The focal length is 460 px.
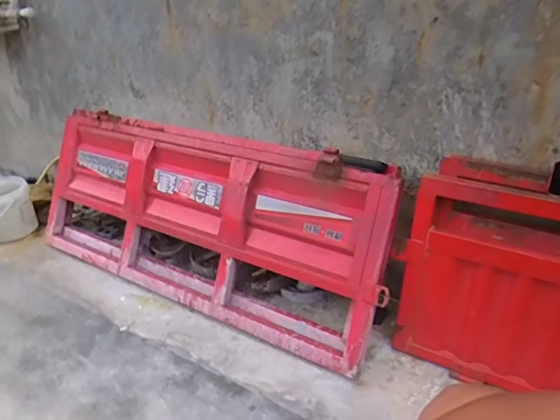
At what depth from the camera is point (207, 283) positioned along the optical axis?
1398mm

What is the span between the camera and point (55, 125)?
76.34 inches

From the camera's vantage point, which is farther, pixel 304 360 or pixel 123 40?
pixel 123 40

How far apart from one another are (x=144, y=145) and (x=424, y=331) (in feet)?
3.343

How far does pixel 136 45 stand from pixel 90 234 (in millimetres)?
708

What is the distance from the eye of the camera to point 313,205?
46.71 inches

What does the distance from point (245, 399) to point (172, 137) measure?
31.96 inches

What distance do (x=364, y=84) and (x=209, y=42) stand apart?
487 millimetres

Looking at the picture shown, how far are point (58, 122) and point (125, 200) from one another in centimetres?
68.6

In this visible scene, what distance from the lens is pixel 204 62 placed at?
53.95 inches

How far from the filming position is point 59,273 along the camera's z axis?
1.562 metres

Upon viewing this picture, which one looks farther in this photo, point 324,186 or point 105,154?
point 105,154

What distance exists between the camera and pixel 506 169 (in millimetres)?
993

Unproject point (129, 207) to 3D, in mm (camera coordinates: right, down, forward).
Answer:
(-490, -8, 1492)

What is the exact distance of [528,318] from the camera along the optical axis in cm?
101.0

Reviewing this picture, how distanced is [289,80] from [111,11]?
2.230 feet

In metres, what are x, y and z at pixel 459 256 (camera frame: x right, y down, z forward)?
(0.404, 0.105, 1.033)

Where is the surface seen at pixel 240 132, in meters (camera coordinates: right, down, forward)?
(-0.122, -0.238, 1.405)

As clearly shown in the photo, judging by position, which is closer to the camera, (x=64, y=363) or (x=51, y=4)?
(x=64, y=363)

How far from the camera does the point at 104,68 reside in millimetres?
1605

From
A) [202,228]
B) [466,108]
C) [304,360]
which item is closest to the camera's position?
[466,108]

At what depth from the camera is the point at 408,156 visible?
1165mm

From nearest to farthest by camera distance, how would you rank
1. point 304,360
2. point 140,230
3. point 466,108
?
point 466,108 < point 304,360 < point 140,230
